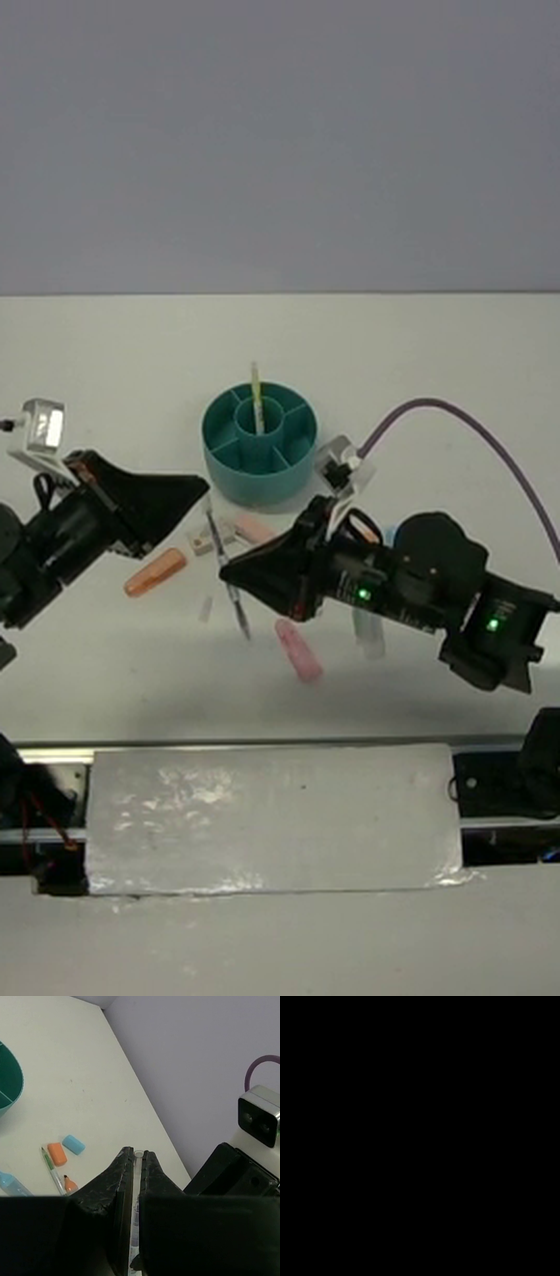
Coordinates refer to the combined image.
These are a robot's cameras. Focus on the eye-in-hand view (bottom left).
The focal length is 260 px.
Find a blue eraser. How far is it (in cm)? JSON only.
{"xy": [74, 1144], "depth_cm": 50.2}
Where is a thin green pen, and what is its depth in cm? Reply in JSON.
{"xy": [51, 1168], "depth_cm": 45.6}
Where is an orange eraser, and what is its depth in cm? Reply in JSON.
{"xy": [57, 1153], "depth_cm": 46.4}
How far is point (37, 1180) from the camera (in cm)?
43.0
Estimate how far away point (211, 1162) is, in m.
0.228
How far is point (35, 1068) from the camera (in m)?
0.538
